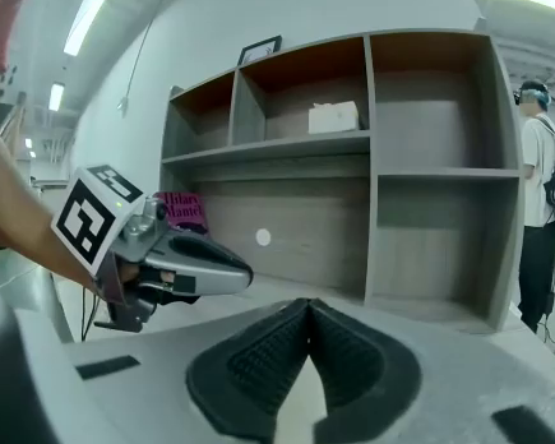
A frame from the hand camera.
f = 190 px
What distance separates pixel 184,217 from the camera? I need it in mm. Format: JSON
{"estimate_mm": 604}
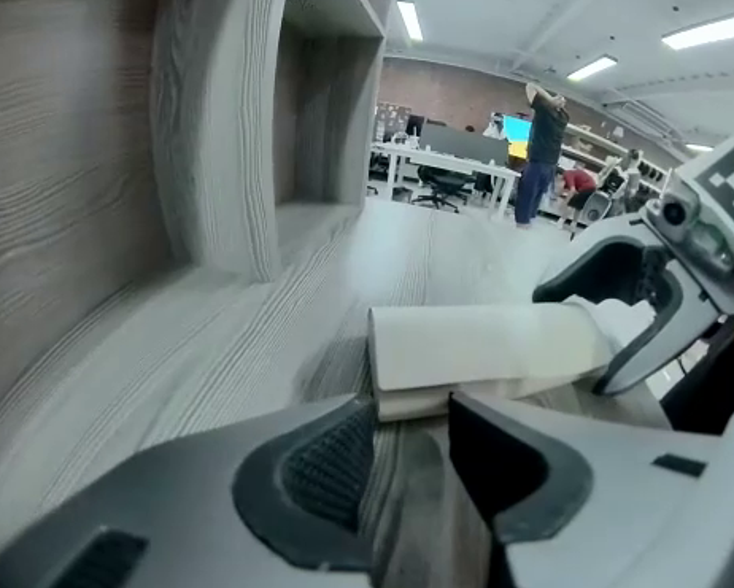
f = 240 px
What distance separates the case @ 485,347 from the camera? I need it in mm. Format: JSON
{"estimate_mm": 127}
